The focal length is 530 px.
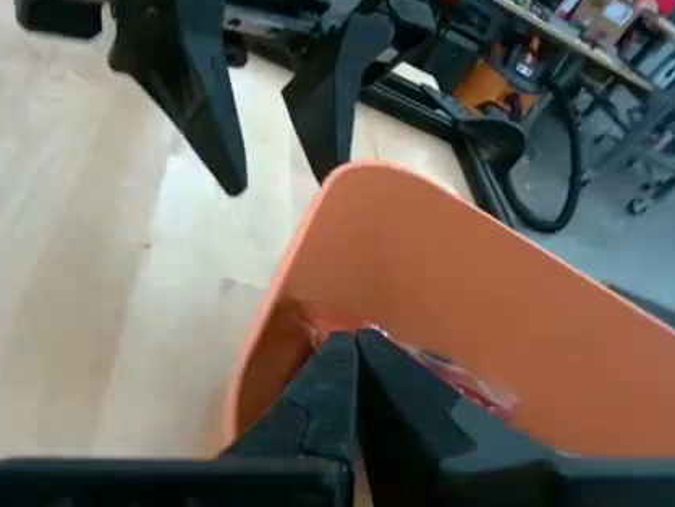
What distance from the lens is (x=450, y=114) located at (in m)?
0.609

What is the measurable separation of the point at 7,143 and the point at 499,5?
2846 mm

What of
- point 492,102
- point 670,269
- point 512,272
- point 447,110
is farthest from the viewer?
point 670,269

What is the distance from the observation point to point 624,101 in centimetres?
348.8

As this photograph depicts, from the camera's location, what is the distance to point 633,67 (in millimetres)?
3319

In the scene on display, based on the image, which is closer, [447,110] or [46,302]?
[46,302]

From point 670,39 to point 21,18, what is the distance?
3.698 meters

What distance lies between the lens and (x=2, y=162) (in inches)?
10.68

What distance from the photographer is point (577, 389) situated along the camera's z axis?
28.3cm

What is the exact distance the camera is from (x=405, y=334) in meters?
0.278

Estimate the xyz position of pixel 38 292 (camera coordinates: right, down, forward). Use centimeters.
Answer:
(-13.9, 1.8, 23.2)

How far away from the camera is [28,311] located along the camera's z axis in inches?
8.82

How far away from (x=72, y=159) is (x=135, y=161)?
3.9 cm

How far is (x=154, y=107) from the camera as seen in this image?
1.221ft

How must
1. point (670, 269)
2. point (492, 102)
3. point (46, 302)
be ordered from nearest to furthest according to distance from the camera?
1. point (46, 302)
2. point (492, 102)
3. point (670, 269)

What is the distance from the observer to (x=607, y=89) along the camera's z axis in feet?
11.519

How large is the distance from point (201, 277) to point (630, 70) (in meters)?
3.535

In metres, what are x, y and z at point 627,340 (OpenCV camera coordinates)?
(0.143, 0.044, 0.269)

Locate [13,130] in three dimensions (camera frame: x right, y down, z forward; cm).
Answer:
(-18.9, -7.2, 29.0)

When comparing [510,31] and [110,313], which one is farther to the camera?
[510,31]

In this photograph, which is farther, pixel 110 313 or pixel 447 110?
pixel 447 110

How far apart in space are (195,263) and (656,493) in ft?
0.910

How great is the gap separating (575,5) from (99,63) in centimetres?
329.8
